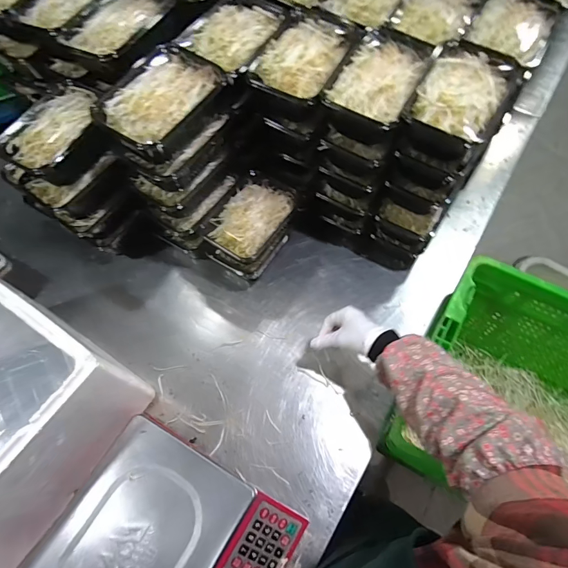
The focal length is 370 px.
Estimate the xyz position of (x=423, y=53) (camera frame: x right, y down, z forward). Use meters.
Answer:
(0.215, -0.346, 0.597)

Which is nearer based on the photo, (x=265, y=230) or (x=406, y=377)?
(x=406, y=377)

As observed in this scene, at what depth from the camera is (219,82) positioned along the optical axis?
0.59m

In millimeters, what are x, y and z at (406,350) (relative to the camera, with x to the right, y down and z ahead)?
(172, 96, 503)

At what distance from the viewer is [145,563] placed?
463 millimetres

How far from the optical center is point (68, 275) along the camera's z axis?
0.82 meters

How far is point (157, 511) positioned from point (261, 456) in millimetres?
183

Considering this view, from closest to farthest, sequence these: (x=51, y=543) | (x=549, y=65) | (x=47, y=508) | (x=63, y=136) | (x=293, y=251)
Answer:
(x=51, y=543), (x=47, y=508), (x=63, y=136), (x=293, y=251), (x=549, y=65)

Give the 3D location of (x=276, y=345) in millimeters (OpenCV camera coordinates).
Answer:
(-13, 124, 709)

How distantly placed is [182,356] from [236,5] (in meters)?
0.62

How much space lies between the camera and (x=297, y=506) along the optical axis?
0.57m

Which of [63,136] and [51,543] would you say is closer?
[51,543]

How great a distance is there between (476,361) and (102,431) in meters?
0.83

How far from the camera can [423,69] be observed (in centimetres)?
57.0

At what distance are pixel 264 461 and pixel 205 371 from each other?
0.657ft

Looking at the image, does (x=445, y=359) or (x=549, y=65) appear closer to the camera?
(x=445, y=359)

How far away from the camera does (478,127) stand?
0.53 m

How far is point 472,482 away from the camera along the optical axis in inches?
14.05

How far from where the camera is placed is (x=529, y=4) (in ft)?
2.07

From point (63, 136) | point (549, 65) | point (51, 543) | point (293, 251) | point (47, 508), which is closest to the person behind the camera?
point (51, 543)

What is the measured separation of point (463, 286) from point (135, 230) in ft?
2.16

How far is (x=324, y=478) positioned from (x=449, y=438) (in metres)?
0.26

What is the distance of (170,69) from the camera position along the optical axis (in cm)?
59.4
